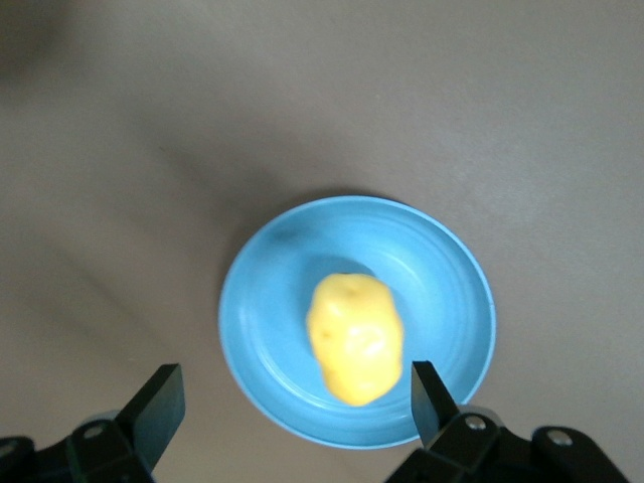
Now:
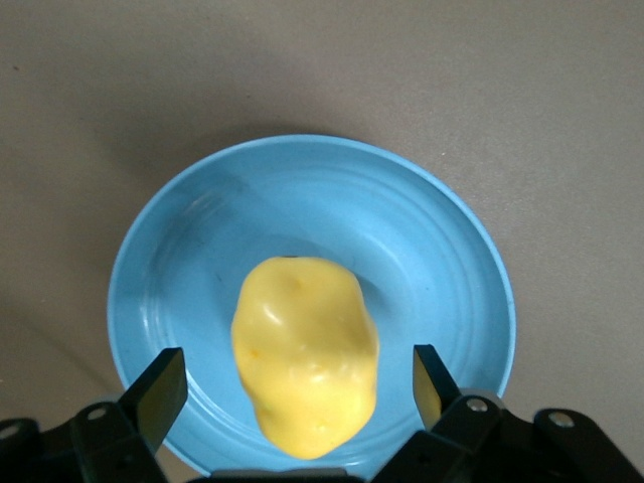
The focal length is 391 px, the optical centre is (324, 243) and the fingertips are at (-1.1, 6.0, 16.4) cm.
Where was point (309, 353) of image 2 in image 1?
[359, 336]
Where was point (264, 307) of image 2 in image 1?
[331, 305]
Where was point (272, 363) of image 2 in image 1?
[336, 341]
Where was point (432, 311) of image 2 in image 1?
[439, 310]
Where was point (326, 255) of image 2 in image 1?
[367, 271]
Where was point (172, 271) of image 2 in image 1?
[262, 284]
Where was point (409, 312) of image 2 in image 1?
[423, 310]
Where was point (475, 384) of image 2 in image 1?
[469, 361]
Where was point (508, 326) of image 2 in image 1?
[490, 321]
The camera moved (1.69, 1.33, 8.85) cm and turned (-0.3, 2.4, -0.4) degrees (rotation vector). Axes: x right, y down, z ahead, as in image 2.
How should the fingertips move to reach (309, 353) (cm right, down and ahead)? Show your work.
Same point in image 1: (359, 336)
Lens distortion: small
Corrected for the turn = (359, 336) rotated by (0.3, -2.4, 0.4) degrees = (342, 334)
Shift in x = 342 - 309 = 33 px
Pixels from centre = 342 - 324 = 18 px
Depth = (focal length · move right - pixels from centre · move ahead) / shift = (391 · 1.69 - 18 · 8.85) / 33 = (660.79 - 159.3) / 33 = 501.49 / 33 = 15.2 cm
Right of the camera = (x - centre x) · depth / focal length = (309 - 324) · 15.2 / 391 = -0.6 cm
Down from the camera = (y - centre y) · depth / focal length = (353 - 243) · 15.2 / 391 = 4.3 cm
Offset = (right, down, depth) - fingertips = (-0.6, 4.3, 15.2) - (-1.1, 6.0, 16.4) = (0.5, -1.7, -1.2) cm
Between the fingers? maybe
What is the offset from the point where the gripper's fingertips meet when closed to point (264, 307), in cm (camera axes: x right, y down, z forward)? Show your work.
Same point in image 1: (331, 305)
Lens distortion: small
Corrected for the turn = (331, 305) rotated by (0.3, -2.4, 0.4) degrees = (314, 303)
Shift in x = 314 - 264 = 50 px
Pixels from centre = 314 - 324 = -10 px
Depth = (focal length · move right - pixels from centre · move ahead) / shift = (391 · 1.69 - (-10) · 8.85) / 50 = (660.79 - (-88.5)) / 50 = 749.29 / 50 = 15.0 cm
Right of the camera = (x - centre x) · depth / focal length = (264 - 324) · 15.0 / 391 = -2.3 cm
Down from the camera = (y - centre y) · depth / focal length = (307 - 243) · 15.0 / 391 = 2.5 cm
Offset = (right, down, depth) - fingertips = (-2.3, 2.5, 15.0) - (-1.1, 6.0, 16.4) = (-1.2, -3.5, -1.4) cm
Between the fingers? no
